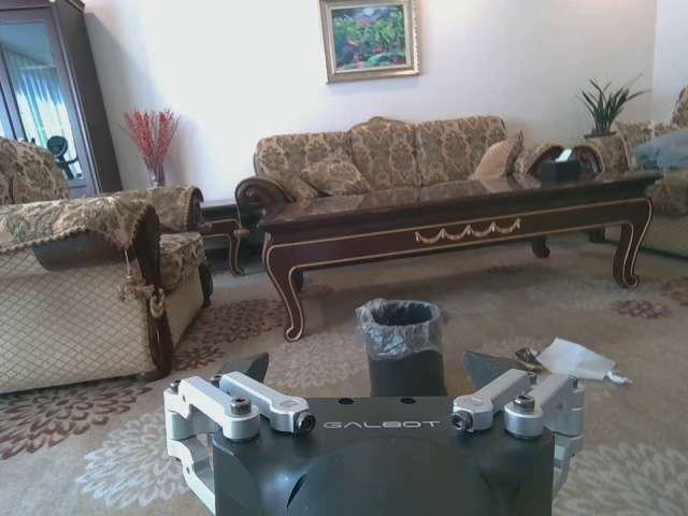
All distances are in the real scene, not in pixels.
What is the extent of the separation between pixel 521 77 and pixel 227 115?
2557mm

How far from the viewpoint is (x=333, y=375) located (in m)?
1.434

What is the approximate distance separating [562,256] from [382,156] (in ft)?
5.067

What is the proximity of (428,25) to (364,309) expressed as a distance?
3191mm

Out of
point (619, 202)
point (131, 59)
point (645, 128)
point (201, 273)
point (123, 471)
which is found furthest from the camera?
point (131, 59)

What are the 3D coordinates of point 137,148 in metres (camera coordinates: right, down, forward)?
(-1.706, -0.943, 3.446)

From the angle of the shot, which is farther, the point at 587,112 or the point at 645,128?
the point at 587,112

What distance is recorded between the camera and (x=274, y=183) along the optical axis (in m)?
2.789

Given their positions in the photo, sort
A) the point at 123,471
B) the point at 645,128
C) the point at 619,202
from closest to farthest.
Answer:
1. the point at 123,471
2. the point at 619,202
3. the point at 645,128

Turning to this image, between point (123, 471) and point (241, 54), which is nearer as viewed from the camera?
point (123, 471)

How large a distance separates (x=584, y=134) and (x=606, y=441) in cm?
356.5

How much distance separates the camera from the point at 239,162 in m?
3.576

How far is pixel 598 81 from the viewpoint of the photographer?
148.11 inches

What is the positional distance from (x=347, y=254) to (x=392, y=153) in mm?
1945

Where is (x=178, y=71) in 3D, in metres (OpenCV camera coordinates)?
(-1.330, -1.538, 3.360)

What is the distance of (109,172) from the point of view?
3253mm

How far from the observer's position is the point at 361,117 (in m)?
3.614

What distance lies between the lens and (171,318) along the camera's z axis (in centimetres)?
168.7

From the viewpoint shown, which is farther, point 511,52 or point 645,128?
point 511,52

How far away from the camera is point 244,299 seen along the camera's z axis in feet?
7.917

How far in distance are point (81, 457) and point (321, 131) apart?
301.0 centimetres

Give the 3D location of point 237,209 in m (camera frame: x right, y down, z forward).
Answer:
(-0.724, -0.367, 2.826)

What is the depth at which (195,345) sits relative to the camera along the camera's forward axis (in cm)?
182.6
